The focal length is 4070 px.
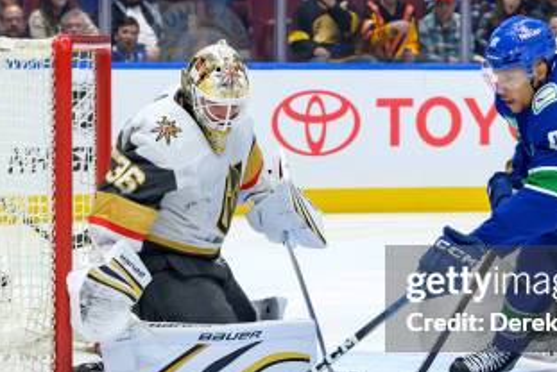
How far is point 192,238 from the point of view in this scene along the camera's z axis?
941cm

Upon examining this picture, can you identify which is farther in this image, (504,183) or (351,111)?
(351,111)

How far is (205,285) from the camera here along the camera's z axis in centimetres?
944

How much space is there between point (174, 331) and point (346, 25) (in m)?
9.84

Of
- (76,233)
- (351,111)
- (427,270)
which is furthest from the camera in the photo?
(351,111)

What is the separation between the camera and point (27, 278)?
9.44 m

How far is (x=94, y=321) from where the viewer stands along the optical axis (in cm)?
877

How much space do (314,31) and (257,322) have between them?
959 cm

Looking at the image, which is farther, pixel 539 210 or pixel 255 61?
pixel 255 61

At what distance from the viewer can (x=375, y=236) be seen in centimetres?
1673

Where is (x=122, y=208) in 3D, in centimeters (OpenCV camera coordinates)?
(-34, 5, 888)

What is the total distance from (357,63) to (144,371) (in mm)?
9734

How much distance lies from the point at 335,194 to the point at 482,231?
979cm

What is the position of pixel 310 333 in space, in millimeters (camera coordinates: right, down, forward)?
(74, 339, 9337)

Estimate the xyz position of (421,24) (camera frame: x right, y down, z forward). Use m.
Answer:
(0.67, -0.76, 19.12)

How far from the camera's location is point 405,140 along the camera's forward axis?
18780mm

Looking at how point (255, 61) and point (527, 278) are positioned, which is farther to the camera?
point (255, 61)

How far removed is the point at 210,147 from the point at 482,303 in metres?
1.76

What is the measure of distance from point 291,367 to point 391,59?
32.1 feet

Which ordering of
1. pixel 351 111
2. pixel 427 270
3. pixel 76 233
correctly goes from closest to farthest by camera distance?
1. pixel 427 270
2. pixel 76 233
3. pixel 351 111

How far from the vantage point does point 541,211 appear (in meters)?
8.83

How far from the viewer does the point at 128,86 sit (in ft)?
59.2

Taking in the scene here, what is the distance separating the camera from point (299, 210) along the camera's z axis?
987 centimetres
